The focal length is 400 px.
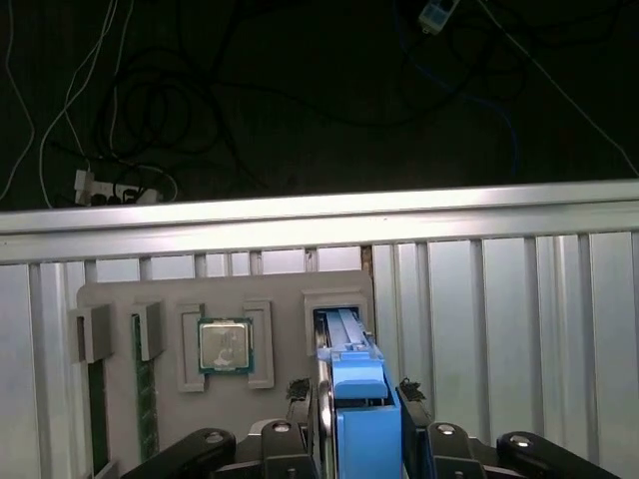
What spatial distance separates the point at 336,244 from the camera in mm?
279

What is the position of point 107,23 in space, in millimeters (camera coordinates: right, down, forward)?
(-589, -614, 1084)

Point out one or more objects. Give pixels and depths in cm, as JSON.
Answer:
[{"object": "ribbed metal table", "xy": [499, 330], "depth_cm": 28.1}, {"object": "grey holder tray", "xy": [285, 289], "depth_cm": 27.2}, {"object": "disk", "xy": [351, 374], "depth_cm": 12.9}, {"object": "processor chip", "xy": [225, 345], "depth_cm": 25.8}]

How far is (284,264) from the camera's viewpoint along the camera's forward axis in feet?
0.910

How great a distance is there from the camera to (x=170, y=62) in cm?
108.1

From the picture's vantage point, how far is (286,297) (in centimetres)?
27.1

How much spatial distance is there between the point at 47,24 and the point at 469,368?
1387mm

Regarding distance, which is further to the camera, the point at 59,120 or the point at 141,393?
the point at 59,120

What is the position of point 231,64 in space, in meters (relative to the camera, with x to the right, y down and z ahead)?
(-0.241, -0.493, 1.076)

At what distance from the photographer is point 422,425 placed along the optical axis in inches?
4.35

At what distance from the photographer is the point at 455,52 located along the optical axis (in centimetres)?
107.2

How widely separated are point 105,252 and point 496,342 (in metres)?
0.285

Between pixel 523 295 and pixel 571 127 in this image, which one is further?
pixel 571 127

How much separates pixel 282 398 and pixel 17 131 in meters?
1.258

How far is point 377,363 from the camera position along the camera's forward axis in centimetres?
13.4

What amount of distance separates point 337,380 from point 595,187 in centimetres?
25.7

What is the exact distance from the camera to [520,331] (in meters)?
0.281

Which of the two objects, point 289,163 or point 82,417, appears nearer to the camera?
point 82,417
